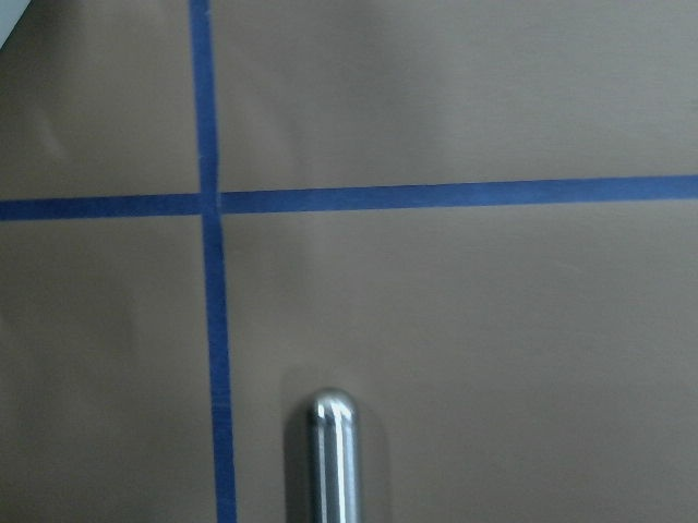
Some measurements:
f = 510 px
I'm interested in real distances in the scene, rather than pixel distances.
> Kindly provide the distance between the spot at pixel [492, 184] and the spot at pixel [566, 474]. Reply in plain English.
The real-world distance between the spot at pixel [492, 184] and the spot at pixel [566, 474] is approximately 0.128m.
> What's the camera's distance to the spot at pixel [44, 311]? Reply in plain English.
Seen from the camera, the spot at pixel [44, 311] lies at a depth of 0.238m.
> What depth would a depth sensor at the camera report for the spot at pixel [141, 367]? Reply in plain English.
From the viewpoint of this photo, the spot at pixel [141, 367] is 0.234m away.
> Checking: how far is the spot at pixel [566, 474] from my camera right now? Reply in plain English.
The camera is separated from the spot at pixel [566, 474] by 0.216m.
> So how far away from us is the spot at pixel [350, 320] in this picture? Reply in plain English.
The distance from the camera to the spot at pixel [350, 320] is 0.222m.
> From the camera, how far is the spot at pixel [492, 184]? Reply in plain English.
Seen from the camera, the spot at pixel [492, 184] lies at a depth of 0.212m.
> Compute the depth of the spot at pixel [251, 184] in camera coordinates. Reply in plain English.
The depth of the spot at pixel [251, 184] is 0.223m.
